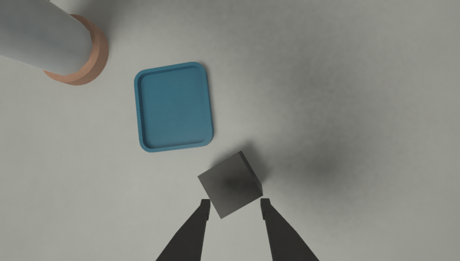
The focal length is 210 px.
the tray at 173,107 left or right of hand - left
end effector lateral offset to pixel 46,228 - 25 cm left
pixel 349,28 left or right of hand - right
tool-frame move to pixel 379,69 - 17 cm right; 10 cm up; 11 cm forward
